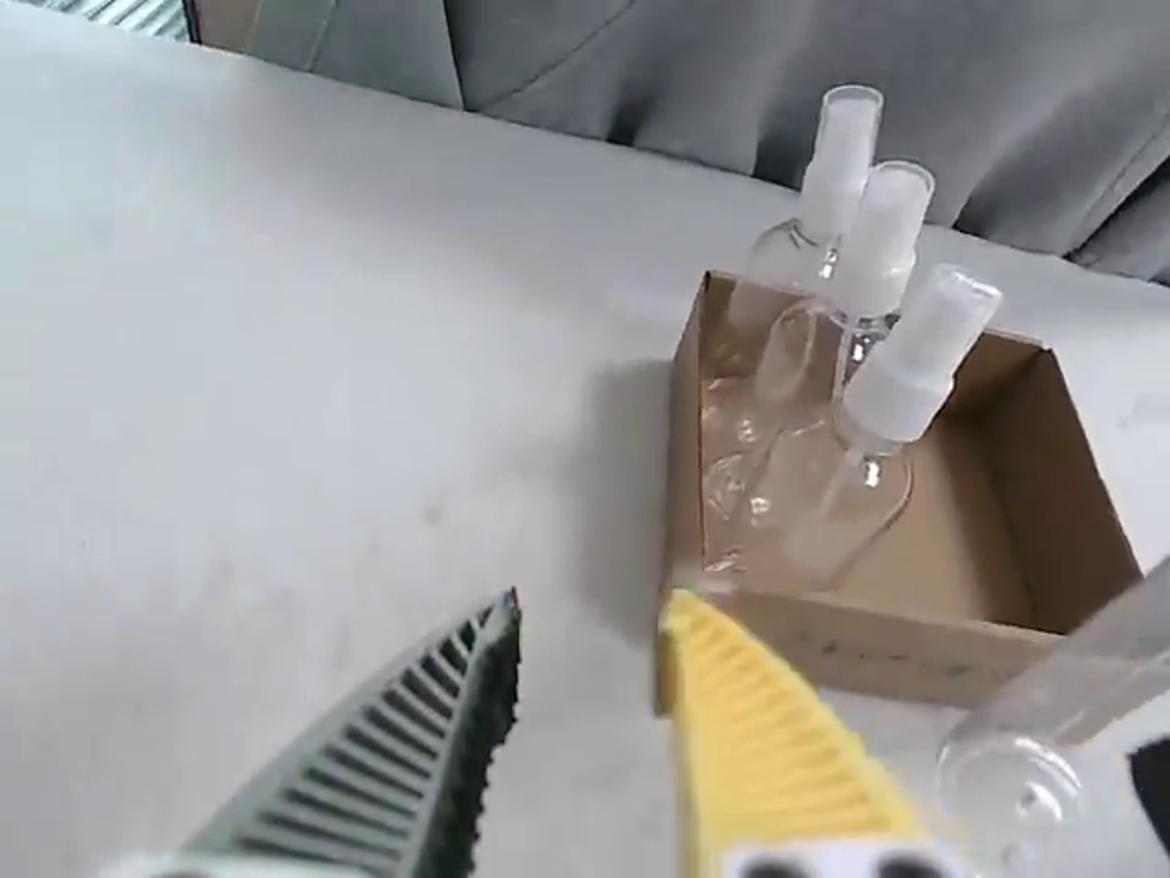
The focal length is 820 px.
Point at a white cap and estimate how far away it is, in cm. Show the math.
Pixel: (904, 383)
Opposite edges: (870, 431), (972, 279)
Apparent span = √((972 − 870)² + (431 − 279)²) = 183 px
Physical span ≈ 4.5 cm
Depth = focal length × physical span ÷ apparent span = 820 × 4.5 ÷ 183 = 20.2 cm
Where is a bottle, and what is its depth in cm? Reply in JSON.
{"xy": [830, 483], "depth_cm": 23.5}
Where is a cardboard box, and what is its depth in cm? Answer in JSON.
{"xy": [1006, 549], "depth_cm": 34.7}
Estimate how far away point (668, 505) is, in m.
0.325
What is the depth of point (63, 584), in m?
0.260
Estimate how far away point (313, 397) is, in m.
0.327
